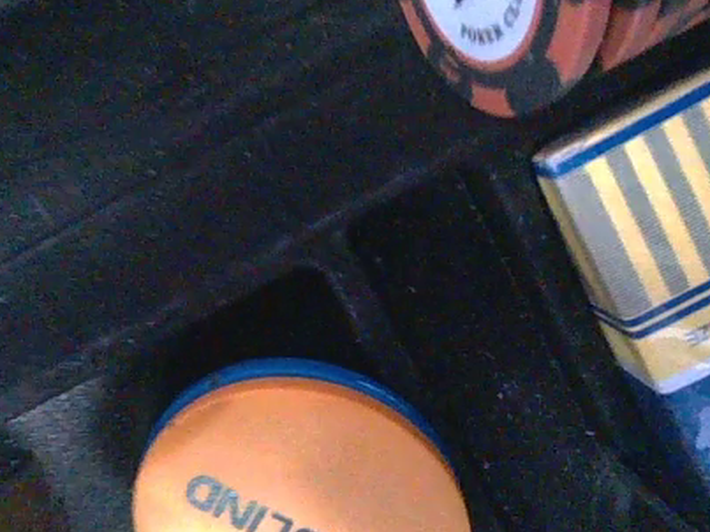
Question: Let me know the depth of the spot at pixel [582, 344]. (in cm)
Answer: The spot at pixel [582, 344] sits about 9.9 cm away.

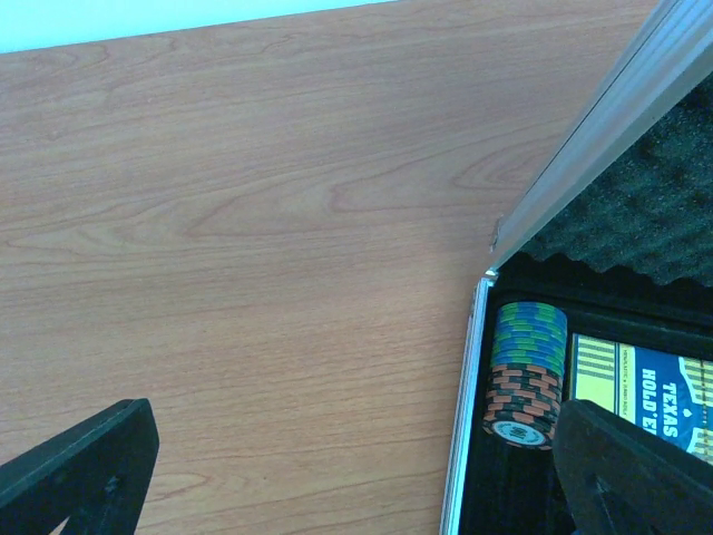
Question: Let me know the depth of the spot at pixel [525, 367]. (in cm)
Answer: The spot at pixel [525, 367] sits about 23.1 cm away.

